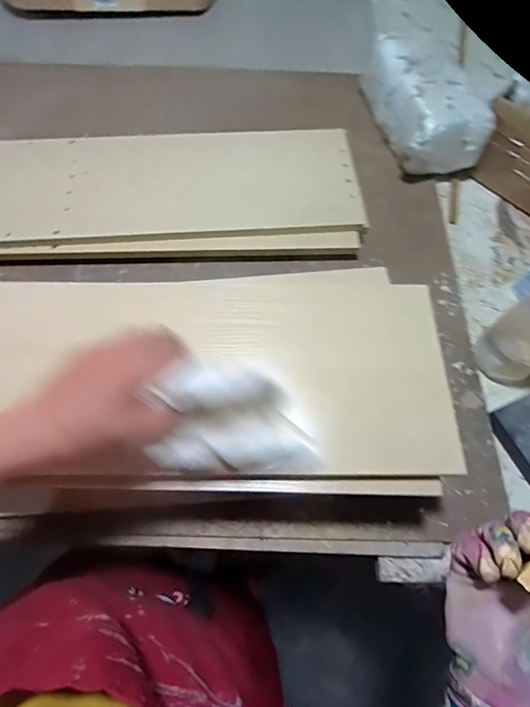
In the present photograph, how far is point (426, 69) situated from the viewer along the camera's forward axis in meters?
0.610

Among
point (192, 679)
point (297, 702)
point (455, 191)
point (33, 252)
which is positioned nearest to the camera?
point (192, 679)

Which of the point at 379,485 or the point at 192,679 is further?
the point at 379,485

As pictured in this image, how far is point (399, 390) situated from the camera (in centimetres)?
40.5

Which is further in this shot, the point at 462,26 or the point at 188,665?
the point at 462,26

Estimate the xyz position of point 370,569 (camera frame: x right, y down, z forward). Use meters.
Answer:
(0.318, 0.655, 1.202)

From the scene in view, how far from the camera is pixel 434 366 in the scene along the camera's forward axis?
39.4 centimetres

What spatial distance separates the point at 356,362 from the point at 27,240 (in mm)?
468

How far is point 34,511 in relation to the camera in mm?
426

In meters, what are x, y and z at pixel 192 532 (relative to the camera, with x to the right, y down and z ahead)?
(-0.079, 0.195, 0.431)

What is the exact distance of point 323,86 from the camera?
2.415ft

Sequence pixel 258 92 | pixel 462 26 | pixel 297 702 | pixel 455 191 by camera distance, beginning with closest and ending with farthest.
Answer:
pixel 455 191 < pixel 258 92 < pixel 462 26 < pixel 297 702

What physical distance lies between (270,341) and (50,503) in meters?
0.294

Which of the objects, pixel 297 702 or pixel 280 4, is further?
pixel 297 702

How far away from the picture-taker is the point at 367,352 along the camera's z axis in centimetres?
42.2

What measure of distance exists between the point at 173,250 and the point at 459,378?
42.2 cm

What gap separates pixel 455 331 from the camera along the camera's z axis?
1.787 ft

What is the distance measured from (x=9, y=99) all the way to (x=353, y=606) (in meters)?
1.516

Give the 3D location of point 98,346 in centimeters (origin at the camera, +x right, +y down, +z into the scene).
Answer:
(-12.1, -0.5, 29.0)

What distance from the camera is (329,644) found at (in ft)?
3.829

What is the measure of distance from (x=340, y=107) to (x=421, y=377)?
563 millimetres

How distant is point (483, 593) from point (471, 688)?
0.191ft

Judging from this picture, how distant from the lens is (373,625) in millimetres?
1133
